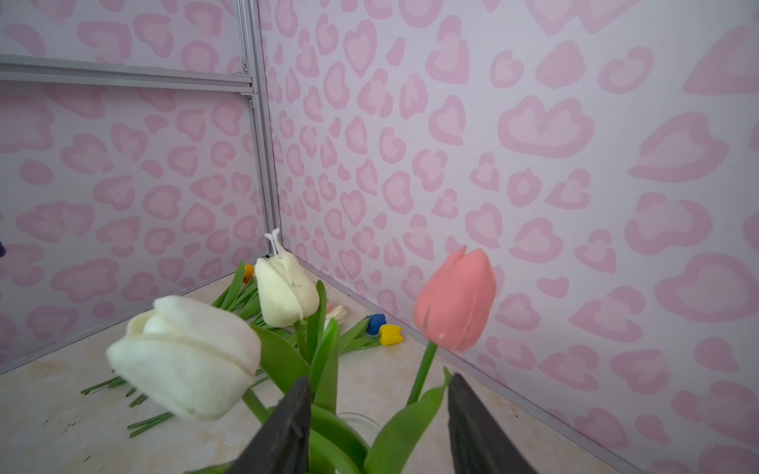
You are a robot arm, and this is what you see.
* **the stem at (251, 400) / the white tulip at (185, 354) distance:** 51 millimeters
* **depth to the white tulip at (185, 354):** 85 millimeters
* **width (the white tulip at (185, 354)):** 43 millimeters
